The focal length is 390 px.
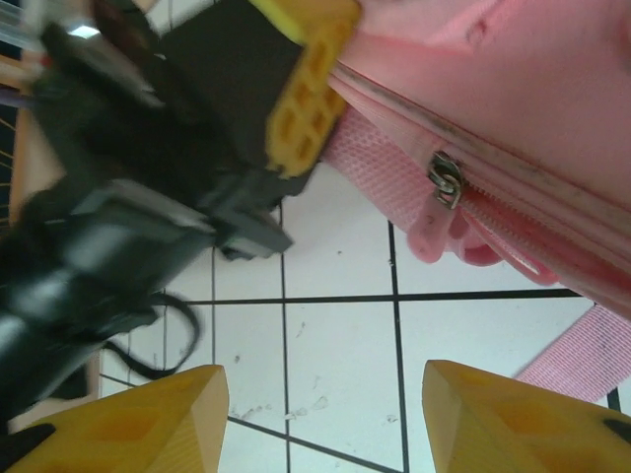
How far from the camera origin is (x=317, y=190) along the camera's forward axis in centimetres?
28.1

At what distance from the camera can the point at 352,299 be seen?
0.830 ft

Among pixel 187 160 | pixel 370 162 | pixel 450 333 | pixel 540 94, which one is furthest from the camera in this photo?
pixel 450 333

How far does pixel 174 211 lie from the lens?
4.55 inches

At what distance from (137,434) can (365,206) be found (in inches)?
7.85

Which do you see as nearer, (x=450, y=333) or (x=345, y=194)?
(x=450, y=333)

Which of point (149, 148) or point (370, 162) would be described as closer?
point (149, 148)

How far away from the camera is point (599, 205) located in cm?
8.9

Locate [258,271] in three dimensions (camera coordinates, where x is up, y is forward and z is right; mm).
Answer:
(-25, 323, -47)

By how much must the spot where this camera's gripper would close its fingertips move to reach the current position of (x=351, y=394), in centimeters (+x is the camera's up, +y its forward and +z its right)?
(-6.4, 15.5, 2.1)

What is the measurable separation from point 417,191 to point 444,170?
28mm

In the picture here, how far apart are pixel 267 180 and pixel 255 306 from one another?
20.9 centimetres

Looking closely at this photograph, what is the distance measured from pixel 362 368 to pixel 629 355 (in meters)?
0.136

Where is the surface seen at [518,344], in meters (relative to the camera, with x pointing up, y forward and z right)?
(-0.049, 0.182, 0.096)

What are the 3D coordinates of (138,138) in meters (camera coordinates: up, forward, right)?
(0.030, 0.114, -0.052)

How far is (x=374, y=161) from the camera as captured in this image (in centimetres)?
15.3

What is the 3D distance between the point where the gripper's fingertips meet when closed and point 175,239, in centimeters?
6.4

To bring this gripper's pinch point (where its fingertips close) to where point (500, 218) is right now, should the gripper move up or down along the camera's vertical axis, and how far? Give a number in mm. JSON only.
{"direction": "up", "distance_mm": 41}

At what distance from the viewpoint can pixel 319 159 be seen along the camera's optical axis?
0.156m

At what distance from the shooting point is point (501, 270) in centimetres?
18.9

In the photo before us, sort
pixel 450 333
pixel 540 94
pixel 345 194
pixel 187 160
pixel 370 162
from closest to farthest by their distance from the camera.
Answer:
pixel 540 94
pixel 187 160
pixel 370 162
pixel 450 333
pixel 345 194

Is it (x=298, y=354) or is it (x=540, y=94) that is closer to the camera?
(x=540, y=94)

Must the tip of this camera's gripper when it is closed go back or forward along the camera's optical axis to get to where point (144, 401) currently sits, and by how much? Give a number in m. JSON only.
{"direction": "back", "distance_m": 0.021}

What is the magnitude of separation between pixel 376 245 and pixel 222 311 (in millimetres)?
178

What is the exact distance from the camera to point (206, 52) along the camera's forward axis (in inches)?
4.80

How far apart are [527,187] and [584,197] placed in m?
0.013

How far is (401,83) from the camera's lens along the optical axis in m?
0.122
